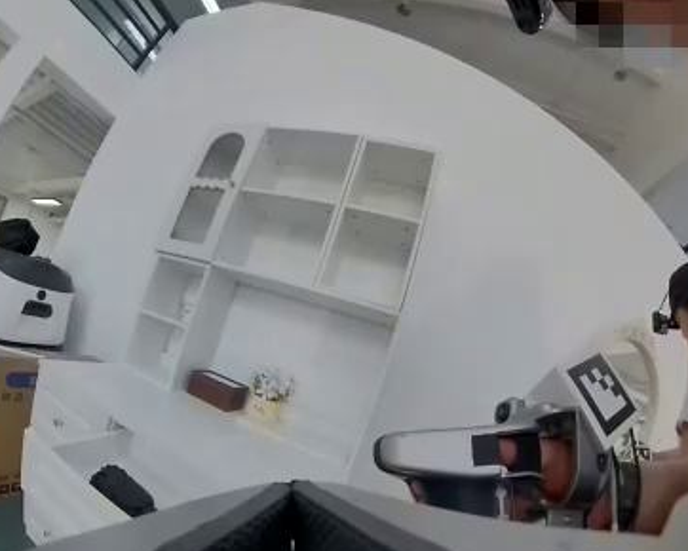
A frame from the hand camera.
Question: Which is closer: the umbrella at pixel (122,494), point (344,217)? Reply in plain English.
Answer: That would be the umbrella at pixel (122,494).

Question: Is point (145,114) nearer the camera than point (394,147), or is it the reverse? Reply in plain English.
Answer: It's point (394,147).

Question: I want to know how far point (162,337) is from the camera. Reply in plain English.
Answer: Somewhere near 44.5 inches.

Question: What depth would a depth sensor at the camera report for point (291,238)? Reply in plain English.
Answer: Around 49.7 inches.

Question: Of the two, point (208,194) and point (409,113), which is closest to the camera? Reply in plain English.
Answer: Point (208,194).

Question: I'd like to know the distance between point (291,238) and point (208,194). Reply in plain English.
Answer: About 15.9 inches.

